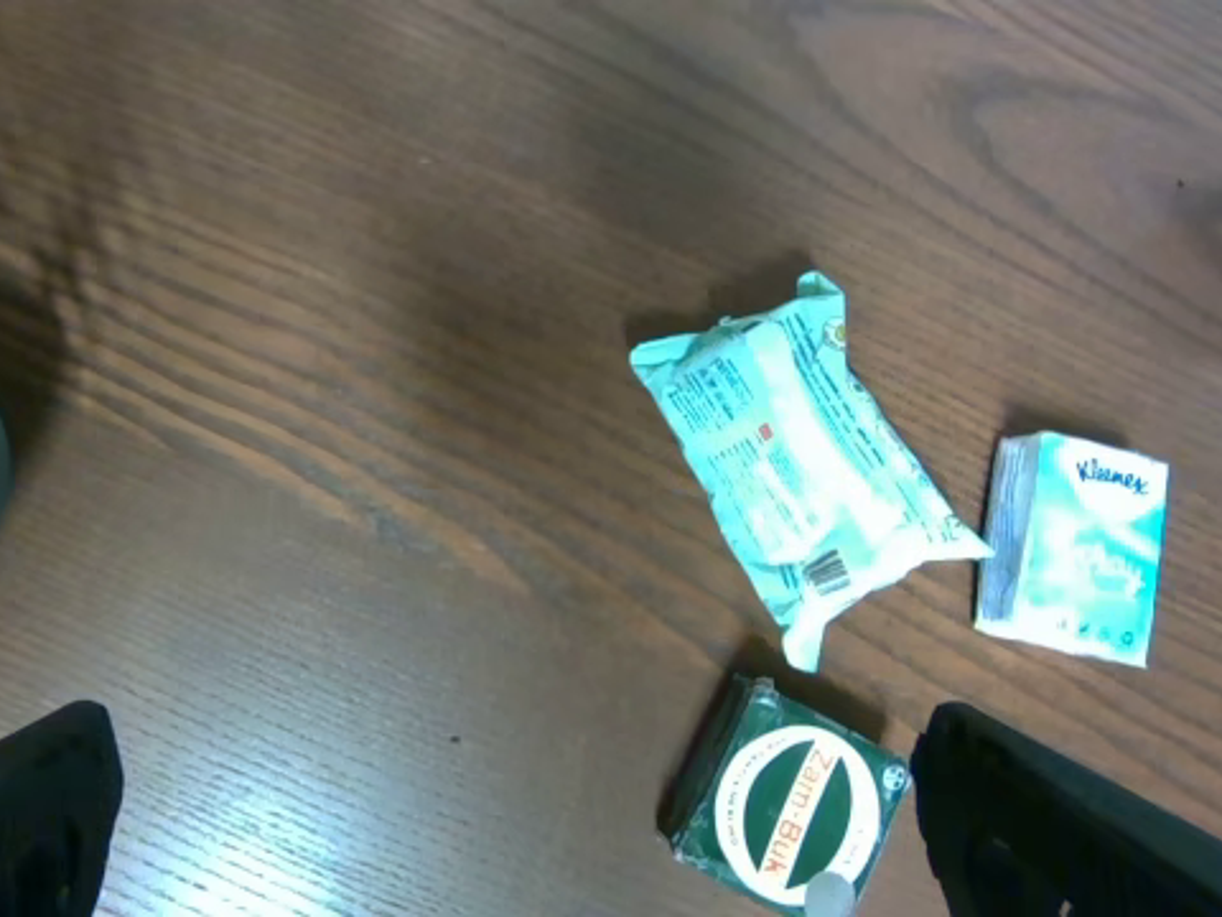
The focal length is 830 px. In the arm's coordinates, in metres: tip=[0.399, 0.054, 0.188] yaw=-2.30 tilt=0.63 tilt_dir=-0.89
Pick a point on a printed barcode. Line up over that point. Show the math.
Printed barcode: pixel (828, 574)
Going straight down, the gripper lands at: (439, 648)
Gap right in the picture: about 0.126 m
Gap up in the picture: about 0.027 m
Picture right, in the arm's axes = (cos(yaw), sin(yaw)) = (cos(-2.30), sin(-2.30)) = (-0.666, -0.746)
Picture up, in the arm's axes = (-sin(yaw), cos(yaw)) = (0.746, -0.666)
Move = gap right * picture right + gap up * picture up = 0.126 * (-0.666, -0.746) + 0.027 * (0.746, -0.666) = (-0.064, -0.112) m
New position = tip + move = (0.399, 0.054) + (-0.064, -0.112) = (0.335, -0.058) m
Distance to move = sqrt((-0.064)^2 + (-0.112)^2) = 0.129 m
Already lined up (within 0.02 m)? 0.129 >= 0.02, so no
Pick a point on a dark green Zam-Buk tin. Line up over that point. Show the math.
Dark green Zam-Buk tin: pixel (790, 790)
Going straight down, the gripper lands at: (439, 648)
Gap right in the picture: about 0.114 m
Gap up in the picture: about -0.044 m
Picture right, in the arm's axes = (cos(yaw), sin(yaw)) = (cos(-2.30), sin(-2.30)) = (-0.666, -0.746)
Picture up, in the arm's axes = (-sin(yaw), cos(yaw)) = (0.746, -0.666)
Move = gap right * picture right + gap up * picture up = 0.114 * (-0.666, -0.746) + (-0.044) * (0.746, -0.666) = (-0.109, -0.056) m
New position = tip + move = (0.399, 0.054) + (-0.109, -0.056) = (0.290, -0.002) m
Distance to move = sqrt((-0.109)^2 + (-0.056)^2) = 0.123 m
Already lined up (within 0.02 m)? 0.123 >= 0.02, so no
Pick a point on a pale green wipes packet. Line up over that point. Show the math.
Pale green wipes packet: pixel (836, 518)
Going straight down, the gripper lands at: (439, 648)
Gap right in the picture: about 0.128 m
Gap up in the picture: about 0.045 m
Picture right, in the arm's axes = (cos(yaw), sin(yaw)) = (cos(-2.30), sin(-2.30)) = (-0.666, -0.746)
Picture up, in the arm's axes = (-sin(yaw), cos(yaw)) = (0.746, -0.666)
Move = gap right * picture right + gap up * picture up = 0.128 * (-0.666, -0.746) + 0.045 * (0.746, -0.666) = (-0.052, -0.125) m
New position = tip + move = (0.399, 0.054) + (-0.052, -0.125) = (0.347, -0.071) m
Distance to move = sqrt((-0.052)^2 + (-0.125)^2) = 0.135 m
Already lined up (within 0.02 m)? 0.135 >= 0.02, so no
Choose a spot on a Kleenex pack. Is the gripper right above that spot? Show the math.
Kleenex pack: pixel (1078, 492)
Going straight down, the gripper lands at: (439, 648)
Gap right in the picture: about 0.220 m
Gap up in the picture: about 0.056 m
Picture right, in the arm's axes = (cos(yaw), sin(yaw)) = (cos(-2.30), sin(-2.30)) = (-0.666, -0.746)
Picture up, in the arm's axes = (-sin(yaw), cos(yaw)) = (0.746, -0.666)
Move = gap right * picture right + gap up * picture up = 0.220 * (-0.666, -0.746) + 0.056 * (0.746, -0.666) = (-0.105, -0.201) m
New position = tip + move = (0.399, 0.054) + (-0.105, -0.201) = (0.294, -0.147) m
Distance to move = sqrt((-0.105)^2 + (-0.201)^2) = 0.227 m
Lined up (within 0.02 m)? 0.227 >= 0.02, so no
